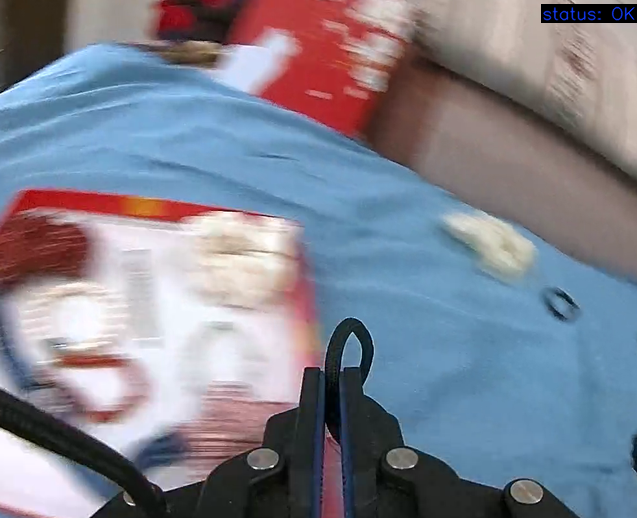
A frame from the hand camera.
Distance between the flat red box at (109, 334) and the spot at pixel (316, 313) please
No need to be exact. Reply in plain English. Between the flat red box at (109, 334) and the spot at pixel (316, 313), the distance is 164 millimeters.
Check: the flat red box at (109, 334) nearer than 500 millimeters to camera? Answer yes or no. yes
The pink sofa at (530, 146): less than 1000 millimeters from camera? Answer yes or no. yes
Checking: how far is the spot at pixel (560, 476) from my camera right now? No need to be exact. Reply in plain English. The image puts the spot at pixel (560, 476) at a depth of 266 millimeters.
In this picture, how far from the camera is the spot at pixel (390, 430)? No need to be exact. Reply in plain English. The spot at pixel (390, 430) lies at roughly 86 millimeters from the camera.
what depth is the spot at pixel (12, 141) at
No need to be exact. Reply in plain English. Seen from the camera, the spot at pixel (12, 141) lies at a depth of 361 millimeters.
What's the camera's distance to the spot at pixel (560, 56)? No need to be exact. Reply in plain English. The depth of the spot at pixel (560, 56) is 485 millimeters.
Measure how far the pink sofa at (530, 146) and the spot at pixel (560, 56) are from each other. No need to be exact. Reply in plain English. A straight line from the pink sofa at (530, 146) to the spot at pixel (560, 56) would be 163 millimeters long.
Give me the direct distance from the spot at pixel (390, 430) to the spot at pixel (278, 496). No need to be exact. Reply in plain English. The straight-line distance between the spot at pixel (390, 430) and the spot at pixel (278, 496) is 32 millimeters.
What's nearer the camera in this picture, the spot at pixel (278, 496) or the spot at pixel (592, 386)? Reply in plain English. Looking at the spot at pixel (278, 496) and the spot at pixel (592, 386), what sits nearer the lens is the spot at pixel (278, 496).
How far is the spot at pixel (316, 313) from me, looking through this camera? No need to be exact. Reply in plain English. The z-distance from the camera to the spot at pixel (316, 313) is 327 millimeters.
